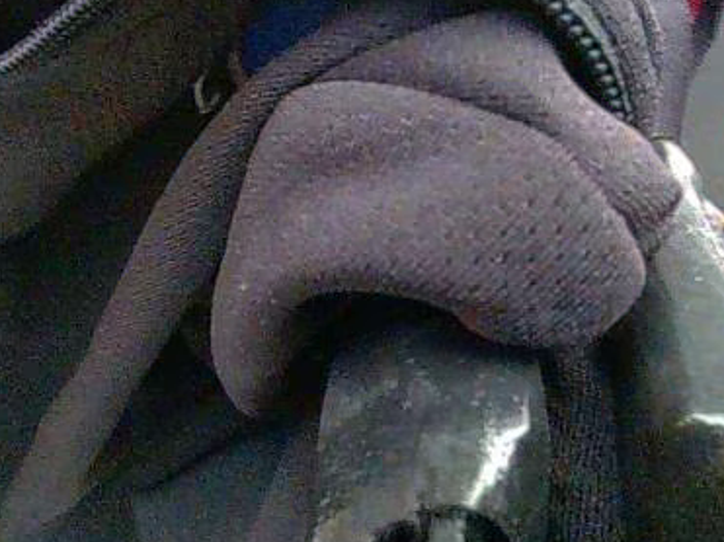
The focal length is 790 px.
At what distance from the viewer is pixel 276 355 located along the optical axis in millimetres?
69

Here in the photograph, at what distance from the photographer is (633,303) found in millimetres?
60

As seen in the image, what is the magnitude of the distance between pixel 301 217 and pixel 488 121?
1.6 cm

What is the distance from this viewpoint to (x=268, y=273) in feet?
0.209

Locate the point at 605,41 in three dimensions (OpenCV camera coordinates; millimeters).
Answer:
(20, -19, 64)

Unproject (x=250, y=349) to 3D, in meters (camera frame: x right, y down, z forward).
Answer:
(-0.009, 0.007, 0.069)

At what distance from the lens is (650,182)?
60 mm

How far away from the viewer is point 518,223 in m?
0.055

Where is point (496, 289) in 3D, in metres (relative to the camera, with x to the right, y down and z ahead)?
(0.010, 0.001, 0.055)

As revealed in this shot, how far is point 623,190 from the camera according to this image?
0.059 m

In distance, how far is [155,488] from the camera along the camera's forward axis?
0.121m

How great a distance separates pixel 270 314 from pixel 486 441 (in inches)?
0.81

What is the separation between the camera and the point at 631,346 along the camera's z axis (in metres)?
0.061

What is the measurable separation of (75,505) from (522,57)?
106 mm

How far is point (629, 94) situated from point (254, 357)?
0.040m

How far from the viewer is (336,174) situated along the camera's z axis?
6.1cm
